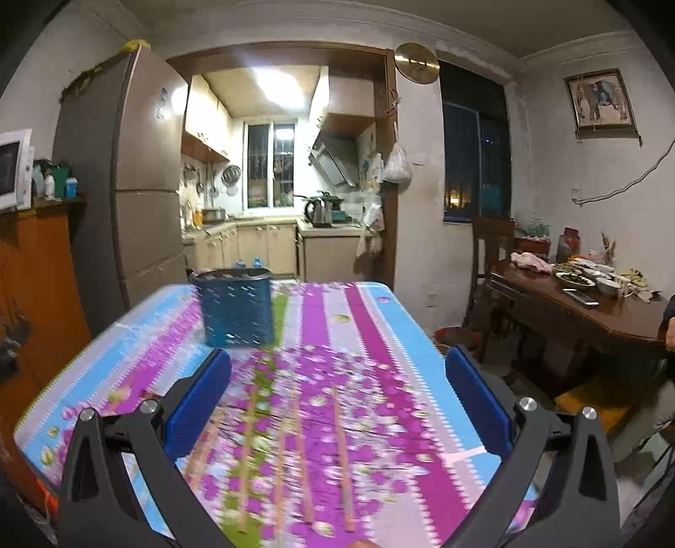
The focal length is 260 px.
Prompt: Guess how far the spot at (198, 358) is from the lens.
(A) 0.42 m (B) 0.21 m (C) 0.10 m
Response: A

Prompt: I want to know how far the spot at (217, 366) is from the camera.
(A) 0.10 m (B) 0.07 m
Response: A

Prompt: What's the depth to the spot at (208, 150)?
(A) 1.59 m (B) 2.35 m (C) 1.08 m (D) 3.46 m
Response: B

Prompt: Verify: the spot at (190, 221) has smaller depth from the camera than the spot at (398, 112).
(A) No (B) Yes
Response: A

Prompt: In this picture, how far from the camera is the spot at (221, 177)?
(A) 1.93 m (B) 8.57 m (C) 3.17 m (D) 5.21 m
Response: C

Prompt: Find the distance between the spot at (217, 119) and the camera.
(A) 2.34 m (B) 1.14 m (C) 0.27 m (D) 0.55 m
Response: A

